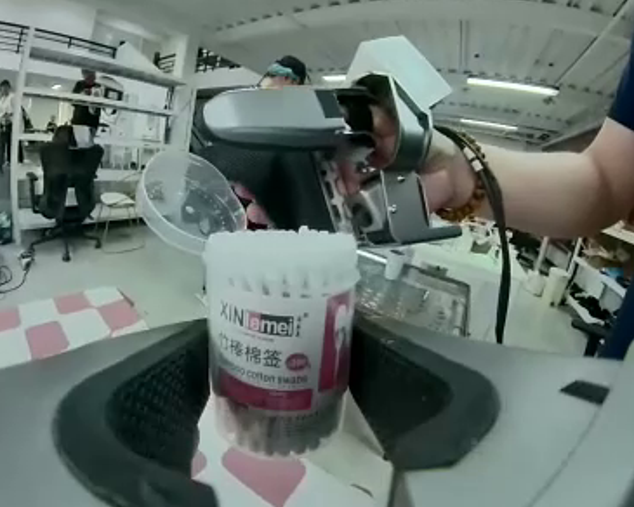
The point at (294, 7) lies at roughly 2.241 m from the camera.
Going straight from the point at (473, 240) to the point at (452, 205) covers 1.570 m.
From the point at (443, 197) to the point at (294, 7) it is 3.501 m.
